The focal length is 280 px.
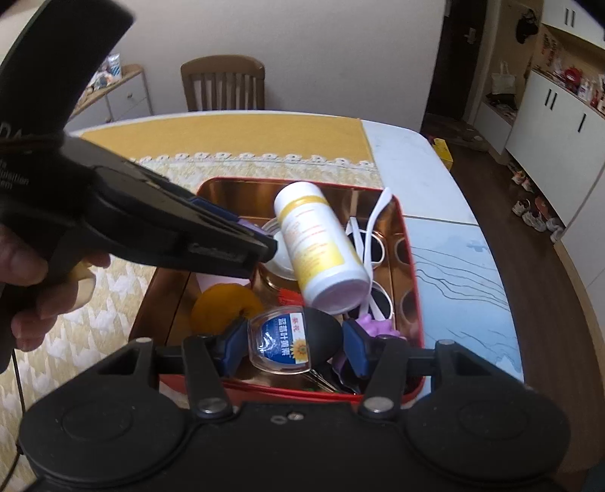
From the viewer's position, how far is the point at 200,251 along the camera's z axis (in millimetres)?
103

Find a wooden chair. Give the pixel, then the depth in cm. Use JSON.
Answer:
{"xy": [223, 83], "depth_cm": 98.9}

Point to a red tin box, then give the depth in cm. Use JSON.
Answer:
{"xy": [410, 265], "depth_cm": 19.2}

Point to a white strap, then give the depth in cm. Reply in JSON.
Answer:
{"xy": [374, 216], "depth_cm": 21.4}

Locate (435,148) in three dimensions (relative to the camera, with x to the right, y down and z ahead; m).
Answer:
(0.760, -0.604, 1.329)

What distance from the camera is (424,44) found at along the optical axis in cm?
81.7

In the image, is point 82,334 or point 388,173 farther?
point 388,173

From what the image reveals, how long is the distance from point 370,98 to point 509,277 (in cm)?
112.9

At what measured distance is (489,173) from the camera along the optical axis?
1.827 meters

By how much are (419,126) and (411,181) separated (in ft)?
3.284

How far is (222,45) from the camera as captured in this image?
35.05 inches

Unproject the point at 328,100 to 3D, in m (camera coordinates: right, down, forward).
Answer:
(0.137, -0.683, 1.080)

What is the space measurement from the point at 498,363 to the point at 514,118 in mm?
2597

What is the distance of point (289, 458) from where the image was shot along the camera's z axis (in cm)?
4.2

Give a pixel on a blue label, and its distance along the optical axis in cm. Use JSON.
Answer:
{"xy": [291, 341], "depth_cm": 13.1}

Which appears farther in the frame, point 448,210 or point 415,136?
point 415,136

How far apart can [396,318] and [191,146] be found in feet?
1.307

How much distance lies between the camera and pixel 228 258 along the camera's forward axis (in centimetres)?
11.6

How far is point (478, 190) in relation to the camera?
5.397ft

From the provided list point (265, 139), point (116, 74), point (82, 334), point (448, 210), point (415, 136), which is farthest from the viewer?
point (116, 74)

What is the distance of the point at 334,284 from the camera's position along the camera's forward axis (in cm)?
16.3

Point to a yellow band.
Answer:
[303,201]
